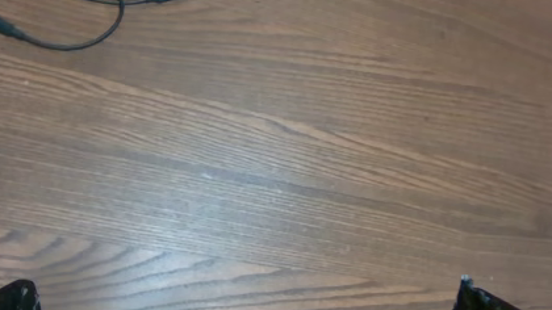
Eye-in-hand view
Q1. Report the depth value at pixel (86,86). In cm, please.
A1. Maybe 41.4 centimeters.

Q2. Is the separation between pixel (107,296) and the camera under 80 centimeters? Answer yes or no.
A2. Yes.

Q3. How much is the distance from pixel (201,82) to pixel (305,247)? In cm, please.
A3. It's about 20.9 centimeters.

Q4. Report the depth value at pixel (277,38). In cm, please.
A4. 51.3 centimeters from the camera.

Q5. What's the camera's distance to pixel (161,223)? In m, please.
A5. It's 0.405 meters away.

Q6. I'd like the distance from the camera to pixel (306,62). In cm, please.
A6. 51.8 centimeters.

